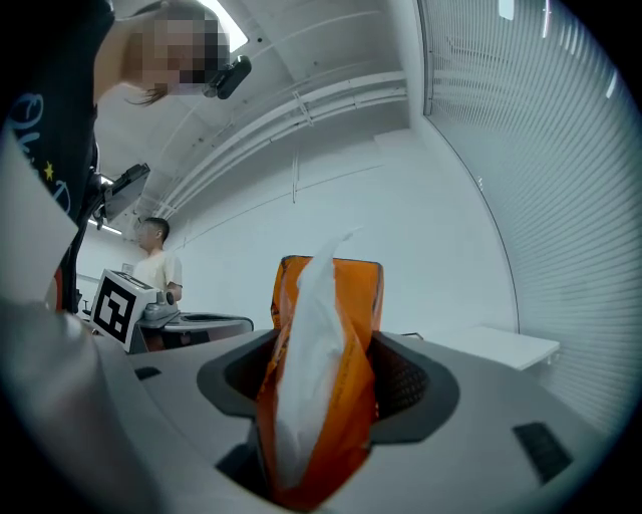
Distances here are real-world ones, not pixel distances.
- How much is the distance from the point at x=262, y=174 to the point at x=371, y=228? Tell me briefly.
- Looks like 1.85 m.
- distance camera the point at x=371, y=228
Tell me briefly.
- The camera is 1.18 m from the point at x=371, y=228.
- I'd like the distance from the camera to the point at x=214, y=132. Tell me briefly.
- Close to 2.08 m.
- What is the distance between the camera and the point at x=197, y=286? Tell me briefly.
- I'd say 2.03 m.
